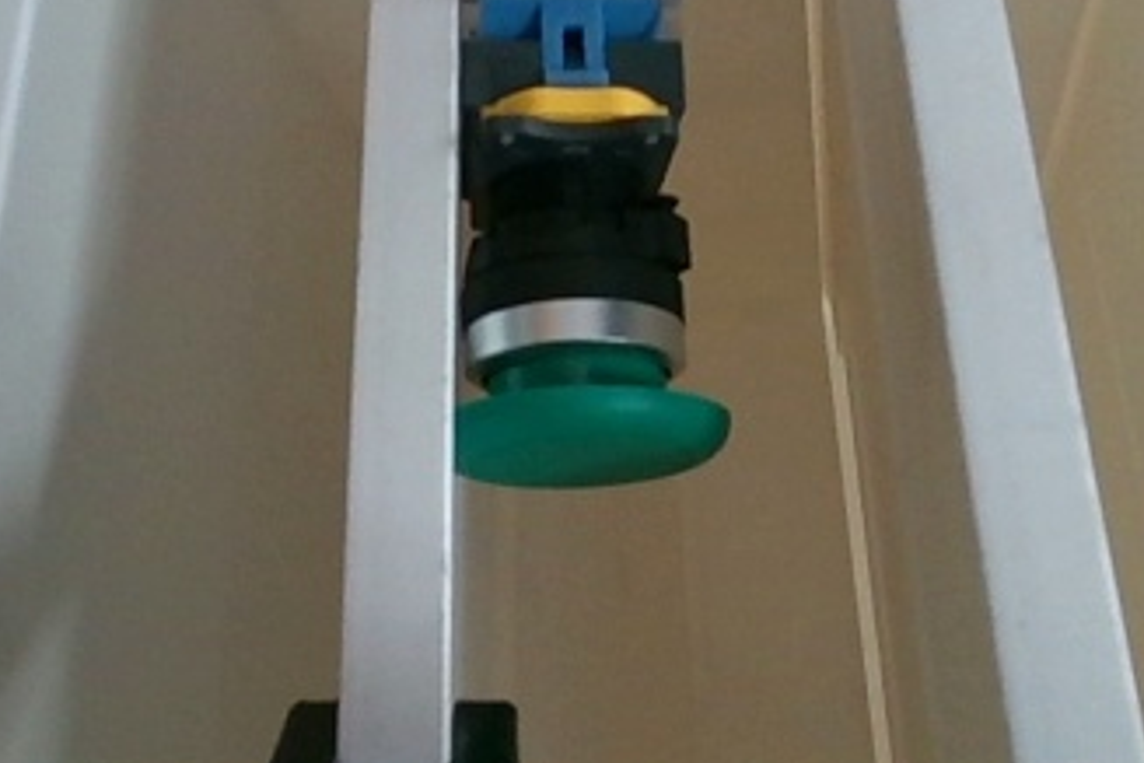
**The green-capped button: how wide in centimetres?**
1.7 cm

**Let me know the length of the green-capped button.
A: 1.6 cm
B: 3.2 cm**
B

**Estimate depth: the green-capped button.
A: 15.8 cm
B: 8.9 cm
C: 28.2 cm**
A

